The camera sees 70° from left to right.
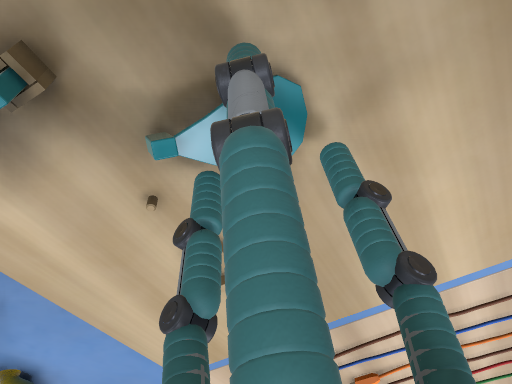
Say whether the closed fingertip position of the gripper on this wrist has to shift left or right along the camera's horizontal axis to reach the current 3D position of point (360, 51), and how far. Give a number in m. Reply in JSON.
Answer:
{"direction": "right", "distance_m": 0.047}

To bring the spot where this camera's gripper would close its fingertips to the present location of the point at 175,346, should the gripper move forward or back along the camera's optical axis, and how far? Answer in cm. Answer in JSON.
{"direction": "back", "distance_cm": 5.0}

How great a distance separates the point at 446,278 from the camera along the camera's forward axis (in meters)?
0.305

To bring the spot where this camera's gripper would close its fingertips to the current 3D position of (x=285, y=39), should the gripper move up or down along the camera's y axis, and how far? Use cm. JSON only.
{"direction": "up", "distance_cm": 5.2}

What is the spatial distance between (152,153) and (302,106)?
8.1 cm

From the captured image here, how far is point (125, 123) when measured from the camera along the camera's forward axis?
194 mm

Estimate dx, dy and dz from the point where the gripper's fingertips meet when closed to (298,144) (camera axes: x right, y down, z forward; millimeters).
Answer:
(19, -6, 29)

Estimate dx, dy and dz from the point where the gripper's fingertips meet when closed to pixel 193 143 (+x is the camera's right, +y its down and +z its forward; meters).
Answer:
(-0.035, -0.004, 0.003)

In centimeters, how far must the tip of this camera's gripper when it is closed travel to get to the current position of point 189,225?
5.0

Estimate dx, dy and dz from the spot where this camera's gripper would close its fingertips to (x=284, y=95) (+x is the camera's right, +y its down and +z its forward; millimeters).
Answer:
(10, -29, 10)

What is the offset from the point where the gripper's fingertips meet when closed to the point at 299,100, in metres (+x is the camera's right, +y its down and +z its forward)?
(0.018, -0.028, 0.014)

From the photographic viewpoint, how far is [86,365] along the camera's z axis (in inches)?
14.74

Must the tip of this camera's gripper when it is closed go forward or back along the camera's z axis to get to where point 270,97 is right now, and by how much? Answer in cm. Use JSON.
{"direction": "back", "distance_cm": 5.8}

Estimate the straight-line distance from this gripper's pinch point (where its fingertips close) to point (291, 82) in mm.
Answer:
38

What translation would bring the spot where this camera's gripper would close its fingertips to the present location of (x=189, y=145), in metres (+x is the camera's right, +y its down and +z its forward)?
(-0.037, -0.003, 0.003)

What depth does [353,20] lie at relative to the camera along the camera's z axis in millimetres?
169

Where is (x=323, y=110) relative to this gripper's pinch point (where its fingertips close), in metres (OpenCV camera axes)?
(0.032, -0.024, 0.023)

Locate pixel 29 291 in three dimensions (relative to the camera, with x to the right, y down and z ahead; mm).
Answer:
(-182, 80, 293)

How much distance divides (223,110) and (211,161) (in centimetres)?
2.7
